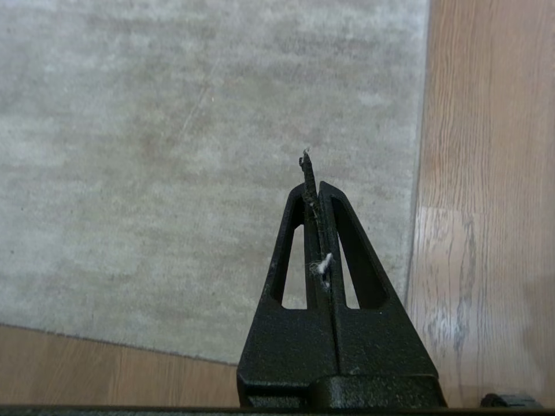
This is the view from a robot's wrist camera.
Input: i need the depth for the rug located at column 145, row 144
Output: 75.2cm.
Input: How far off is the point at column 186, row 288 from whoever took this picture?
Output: 67.6cm.
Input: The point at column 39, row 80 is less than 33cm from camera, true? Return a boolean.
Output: False
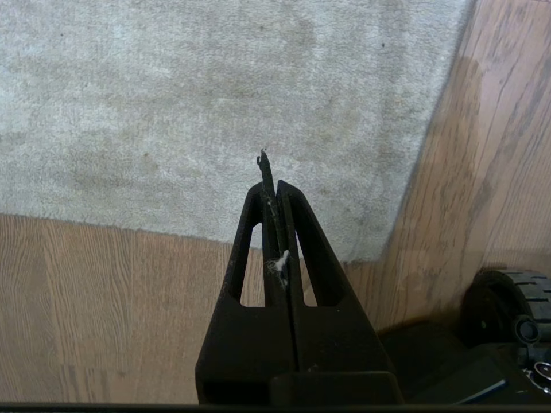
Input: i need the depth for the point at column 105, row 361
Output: 59.9cm.
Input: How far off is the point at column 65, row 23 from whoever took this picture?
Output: 39.9cm.
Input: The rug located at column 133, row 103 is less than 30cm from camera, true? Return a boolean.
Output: False
